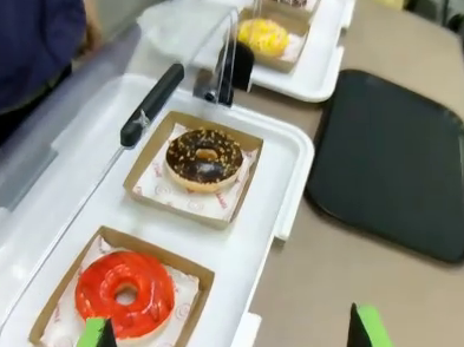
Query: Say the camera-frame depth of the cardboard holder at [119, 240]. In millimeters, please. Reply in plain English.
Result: Seen from the camera, the cardboard holder at [119, 240] lies at a depth of 439 millimeters.
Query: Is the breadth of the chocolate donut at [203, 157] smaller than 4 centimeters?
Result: no
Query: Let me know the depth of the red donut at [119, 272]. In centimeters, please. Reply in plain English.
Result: The estimated depth of the red donut at [119, 272] from the camera is 39.9 centimeters.
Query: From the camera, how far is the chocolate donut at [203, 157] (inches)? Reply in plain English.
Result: In camera coordinates, the chocolate donut at [203, 157] has a depth of 20.4 inches.
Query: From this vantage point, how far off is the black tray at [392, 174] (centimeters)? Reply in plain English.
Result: In camera coordinates, the black tray at [392, 174] has a depth of 57.6 centimeters.
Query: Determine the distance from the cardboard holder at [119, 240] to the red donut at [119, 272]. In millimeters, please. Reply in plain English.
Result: The actual distance between the cardboard holder at [119, 240] and the red donut at [119, 272] is close to 49 millimeters.
